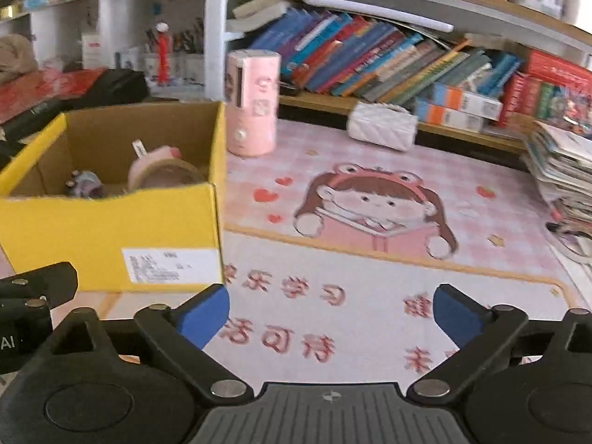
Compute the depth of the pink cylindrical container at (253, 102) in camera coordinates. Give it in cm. It's 49.1 centimeters away.
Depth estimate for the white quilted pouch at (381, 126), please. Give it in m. About 0.598 meters from the camera.
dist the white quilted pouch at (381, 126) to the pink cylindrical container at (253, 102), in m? About 0.232 meters.
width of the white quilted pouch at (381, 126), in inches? I'd put it at 5.0 inches.
